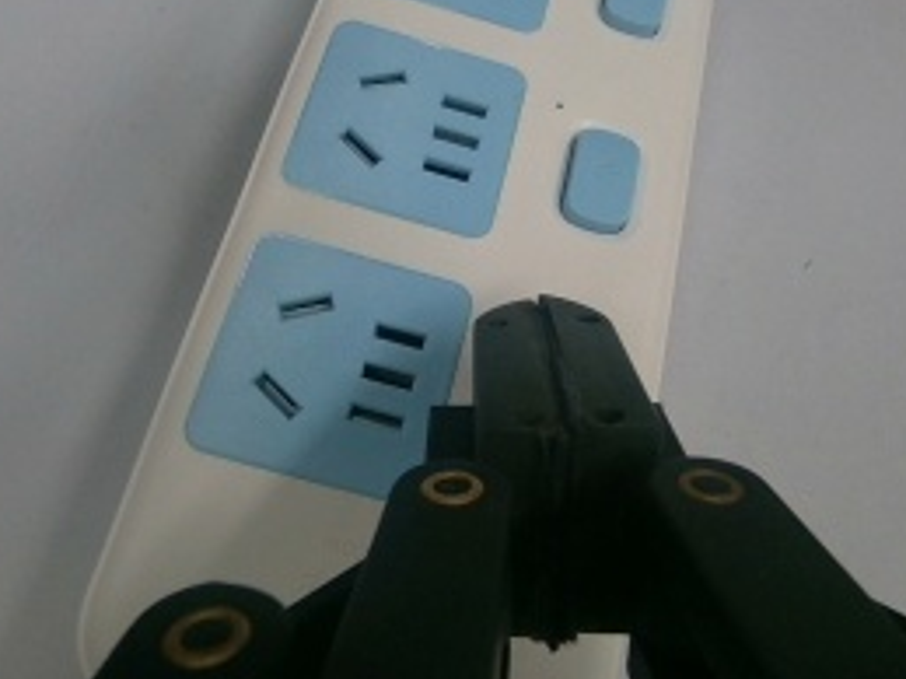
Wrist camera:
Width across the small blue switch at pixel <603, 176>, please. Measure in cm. Roughly 1.2cm.
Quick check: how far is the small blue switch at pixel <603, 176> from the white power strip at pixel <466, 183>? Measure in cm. Roughly 2.4cm.
